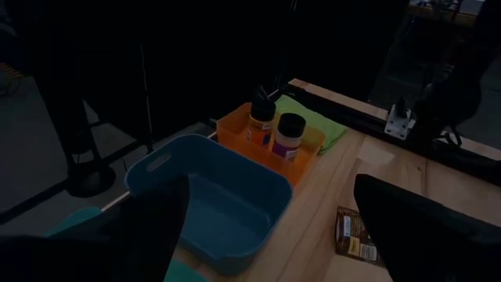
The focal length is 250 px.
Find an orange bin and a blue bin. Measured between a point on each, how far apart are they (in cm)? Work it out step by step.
Orange bin: at (232, 124), depth ≈ 51.7 cm
Blue bin: at (240, 194), depth ≈ 42.1 cm
Difference in the image plane ≈ 12.4 cm
Depth difference = 51.7 - 42.1 = 9.6 cm
Total distance = √(difference in the image plane² + depth difference²) = √(12.4² + 9.6²) = 15.7 cm
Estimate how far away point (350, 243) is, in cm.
37.3
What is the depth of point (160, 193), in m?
0.083
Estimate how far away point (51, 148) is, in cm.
166.0
